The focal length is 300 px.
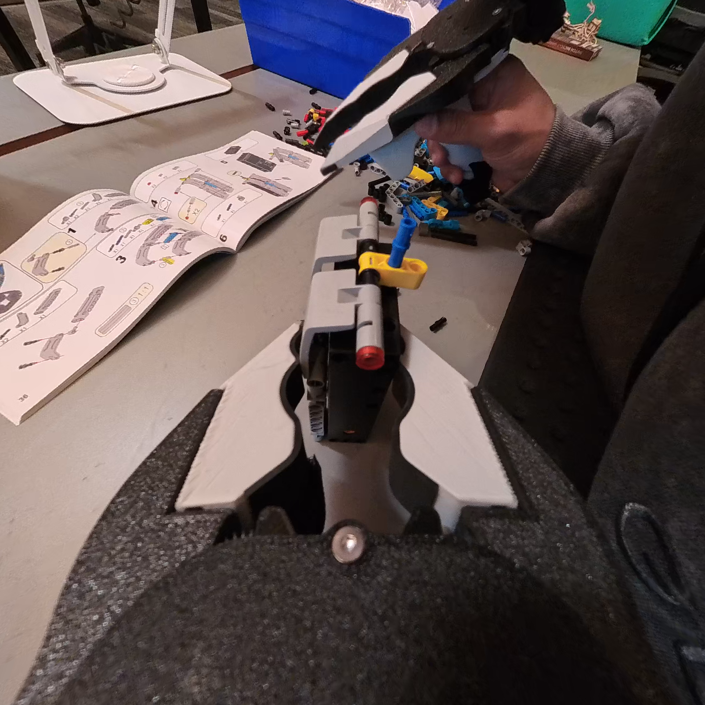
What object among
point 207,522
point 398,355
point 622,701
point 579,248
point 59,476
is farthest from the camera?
point 579,248

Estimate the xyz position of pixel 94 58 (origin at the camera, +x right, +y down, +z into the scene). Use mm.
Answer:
(-378, -430, 433)

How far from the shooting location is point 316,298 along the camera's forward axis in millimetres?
103

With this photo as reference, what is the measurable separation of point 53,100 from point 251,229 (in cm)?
34.1

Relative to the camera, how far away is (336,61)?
41.9 cm

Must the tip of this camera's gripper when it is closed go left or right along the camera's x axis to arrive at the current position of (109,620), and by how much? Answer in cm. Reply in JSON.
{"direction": "left", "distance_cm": 3.8}

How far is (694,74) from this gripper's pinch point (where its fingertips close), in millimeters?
233

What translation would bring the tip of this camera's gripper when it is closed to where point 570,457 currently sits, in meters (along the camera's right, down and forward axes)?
(0.127, 0.076, 0.020)

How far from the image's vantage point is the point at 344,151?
0.237m

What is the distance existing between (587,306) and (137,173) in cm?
43.2

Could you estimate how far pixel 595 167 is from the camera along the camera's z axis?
249 millimetres

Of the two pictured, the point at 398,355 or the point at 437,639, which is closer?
the point at 437,639

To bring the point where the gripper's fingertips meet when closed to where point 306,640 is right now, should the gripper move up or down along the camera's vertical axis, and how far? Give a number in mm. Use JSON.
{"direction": "down", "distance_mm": 54}

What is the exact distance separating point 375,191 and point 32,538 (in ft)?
1.199

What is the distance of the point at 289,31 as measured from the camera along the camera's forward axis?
1.381 feet

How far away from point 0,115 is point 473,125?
1.657 ft

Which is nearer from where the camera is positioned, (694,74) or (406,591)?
(406,591)

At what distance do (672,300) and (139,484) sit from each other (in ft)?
0.784

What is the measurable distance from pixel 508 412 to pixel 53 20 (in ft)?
12.737

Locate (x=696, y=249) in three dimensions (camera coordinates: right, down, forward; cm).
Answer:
(17.4, -5.2, 15.0)

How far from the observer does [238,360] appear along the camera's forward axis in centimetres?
20.5

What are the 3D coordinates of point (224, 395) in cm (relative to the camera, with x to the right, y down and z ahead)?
(-3.9, 1.3, 9.0)

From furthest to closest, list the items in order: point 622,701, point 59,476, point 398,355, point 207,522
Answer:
1. point 59,476
2. point 398,355
3. point 207,522
4. point 622,701

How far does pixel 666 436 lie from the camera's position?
125mm

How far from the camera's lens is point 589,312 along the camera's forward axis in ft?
0.716

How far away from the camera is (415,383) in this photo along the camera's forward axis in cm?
9.5
